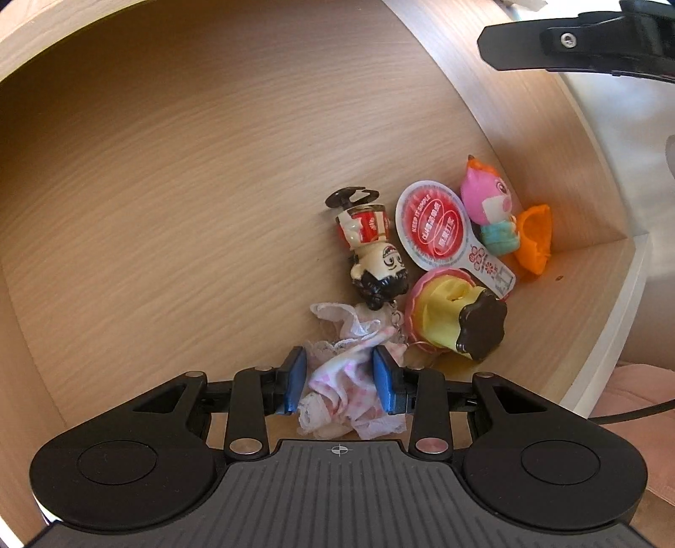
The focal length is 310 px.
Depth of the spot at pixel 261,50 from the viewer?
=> Around 0.169 metres.
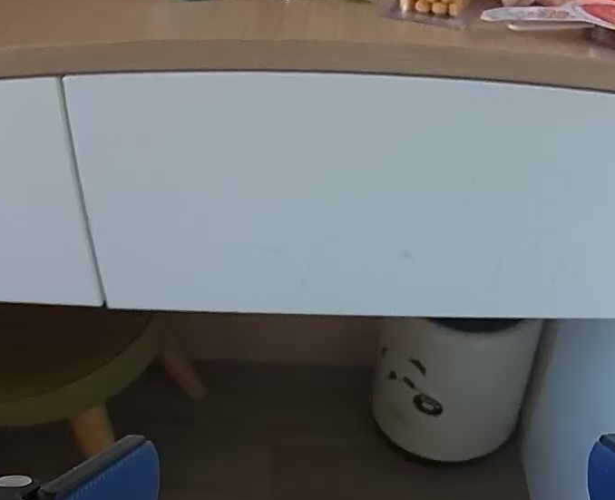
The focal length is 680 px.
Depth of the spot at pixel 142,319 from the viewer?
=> Around 0.891 metres.
